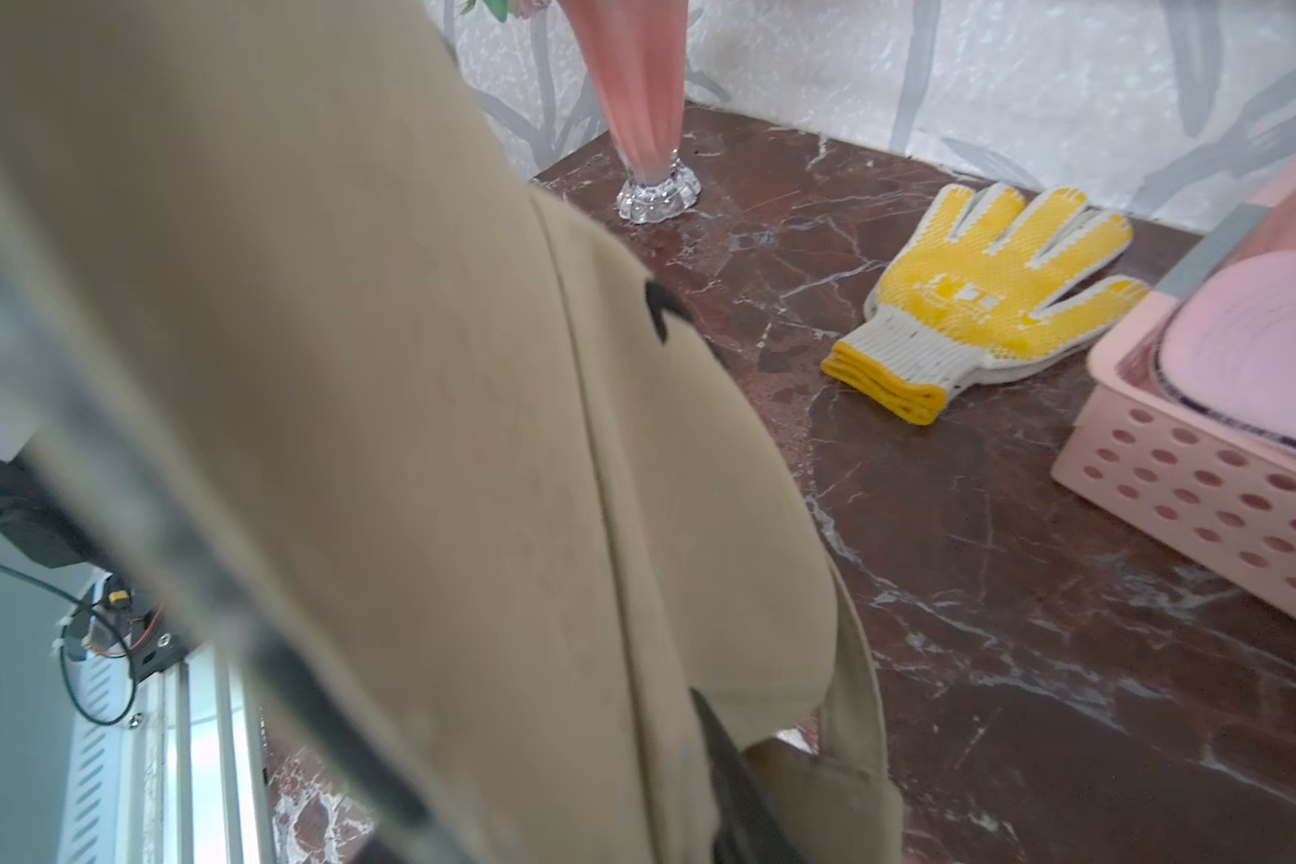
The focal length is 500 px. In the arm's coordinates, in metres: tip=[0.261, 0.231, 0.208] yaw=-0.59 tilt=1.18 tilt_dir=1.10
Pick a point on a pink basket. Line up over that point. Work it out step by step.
Pink basket: at (1162, 443)
Spot straight below the gripper: (692, 810)
Gap right in the picture ≈ 0.232 m
Gap up in the picture ≈ 0.118 m
Picture right, in the arm's axes = (cos(yaw), sin(yaw)) = (cos(-0.59), sin(-0.59)) = (0.831, -0.556)
Picture up, in the arm's axes = (-sin(yaw), cos(yaw)) = (0.556, 0.831)
Move = gap right × picture right + gap up × picture up = 0.232 × (0.831, -0.556) + 0.118 × (0.556, 0.831) = (0.258, -0.031) m
Target = tip + move = (0.261, 0.231) + (0.258, -0.031) = (0.519, 0.200) m
Distance to move = √(0.258² + (-0.031)²) = 0.260 m
Lined up before the move (within 0.02 m)? 0.260 ≥ 0.02, so no
